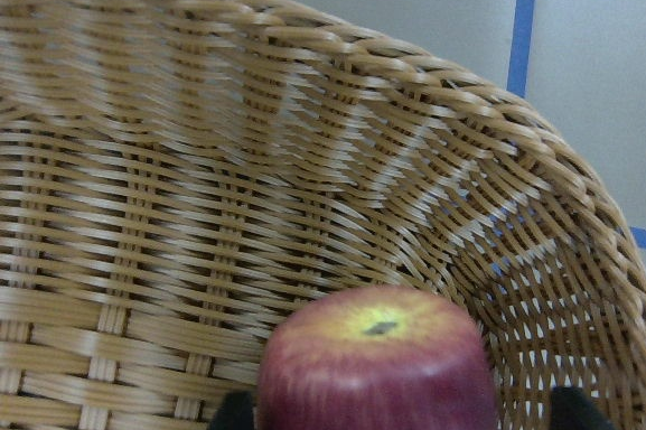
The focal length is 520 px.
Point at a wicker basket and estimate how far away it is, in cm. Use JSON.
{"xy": [225, 155], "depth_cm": 20.6}
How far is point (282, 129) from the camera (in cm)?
19.5
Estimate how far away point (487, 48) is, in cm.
25.2
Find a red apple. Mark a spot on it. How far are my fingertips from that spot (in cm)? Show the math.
Where the fingertips would meet: pixel (399, 407), depth ≈ 16.0 cm
Red apple: pixel (376, 392), depth ≈ 16.3 cm
Ahead = object depth - fingertip depth = 16.3 - 16.0 = 0.3 cm
Right of the fingertips ≈ -0.7 cm
Down from the fingertips ≈ -0.3 cm
Total distance = sqrt(ahead^2 + right^2 + down^2) = sqrt(0.3^2 + (-0.7)^2 + (-0.3)^2) = 0.8 cm
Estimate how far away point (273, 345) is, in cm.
18.3
